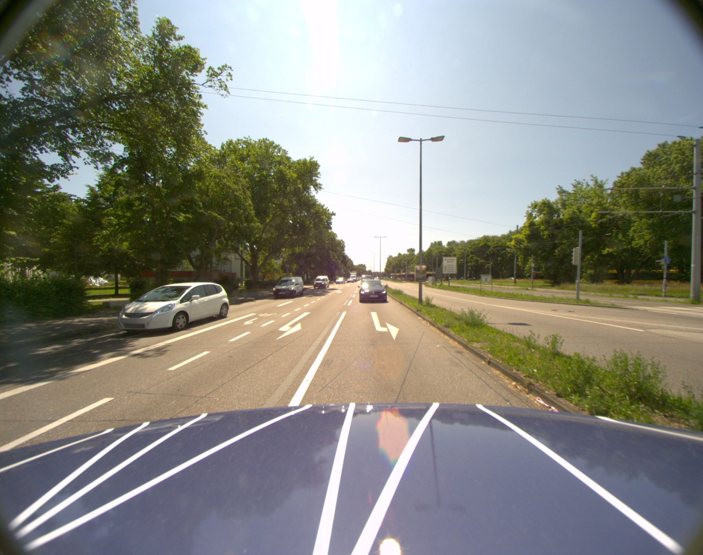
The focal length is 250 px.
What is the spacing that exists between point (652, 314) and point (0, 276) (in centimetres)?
2690

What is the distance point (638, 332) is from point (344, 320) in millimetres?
9377

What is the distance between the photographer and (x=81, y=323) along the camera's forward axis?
9.20m

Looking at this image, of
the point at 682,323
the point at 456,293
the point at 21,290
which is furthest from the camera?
the point at 456,293

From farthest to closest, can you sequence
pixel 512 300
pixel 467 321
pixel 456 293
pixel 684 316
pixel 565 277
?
pixel 565 277, pixel 456 293, pixel 512 300, pixel 684 316, pixel 467 321

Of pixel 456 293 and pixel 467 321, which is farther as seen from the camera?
pixel 456 293

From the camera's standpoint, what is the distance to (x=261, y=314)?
11.9 m

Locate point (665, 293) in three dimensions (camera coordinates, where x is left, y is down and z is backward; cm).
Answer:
(-2914, 126, -2304)

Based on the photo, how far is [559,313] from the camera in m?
11.9

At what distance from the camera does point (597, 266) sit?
47443mm

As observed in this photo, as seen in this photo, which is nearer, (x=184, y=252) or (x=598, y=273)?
(x=184, y=252)

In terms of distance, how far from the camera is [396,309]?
12.8 metres

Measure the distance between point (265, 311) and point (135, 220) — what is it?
9824 millimetres

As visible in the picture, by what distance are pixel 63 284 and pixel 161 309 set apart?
6.64 metres

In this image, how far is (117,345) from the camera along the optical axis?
21.8 feet

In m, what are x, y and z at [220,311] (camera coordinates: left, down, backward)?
(5.35, 1.26, -9.96)

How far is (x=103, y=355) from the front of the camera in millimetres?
5740

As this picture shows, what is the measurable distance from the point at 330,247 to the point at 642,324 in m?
59.7

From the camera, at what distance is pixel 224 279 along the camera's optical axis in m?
24.5

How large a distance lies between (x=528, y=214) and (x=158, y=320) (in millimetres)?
45884

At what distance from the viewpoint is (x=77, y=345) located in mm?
6782

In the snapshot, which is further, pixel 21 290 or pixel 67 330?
pixel 21 290

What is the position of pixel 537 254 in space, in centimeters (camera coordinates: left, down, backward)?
(-2919, -411, -3903)
